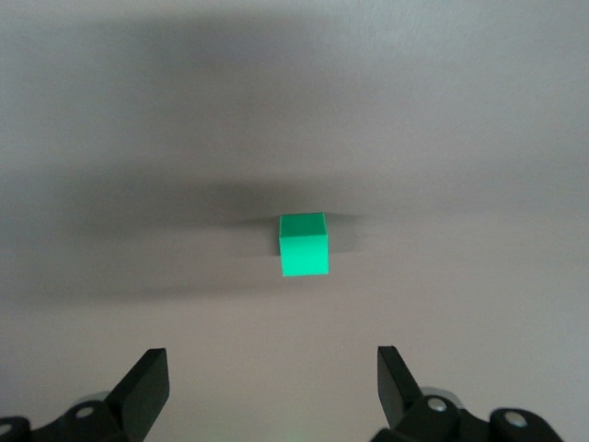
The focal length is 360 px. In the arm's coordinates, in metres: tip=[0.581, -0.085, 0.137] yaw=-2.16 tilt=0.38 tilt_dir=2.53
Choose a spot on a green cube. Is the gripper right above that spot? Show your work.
Green cube: at (304, 230)
Going straight down, the gripper lands at: (280, 244)
Offset right in the image: about 0.017 m
Offset up in the image: about 0.005 m
Image right, in the arm's axes = (cos(yaw), sin(yaw)) = (cos(-2.16), sin(-2.16)) = (-0.556, -0.831)
Image up, in the arm's axes = (-sin(yaw), cos(yaw)) = (0.831, -0.556)
Move = offset right * image right + offset up * image up = 0.017 * (-0.556, -0.831) + 0.005 * (0.831, -0.556) = (-0.005, -0.017) m
New position = tip + move = (0.581, -0.085) + (-0.005, -0.017) = (0.576, -0.102) m
Length of the move = sqrt((-0.005)^2 + (-0.017)^2) = 0.018 m
Lined up (within 0.02 m)? 0.018 < 0.02, so yes
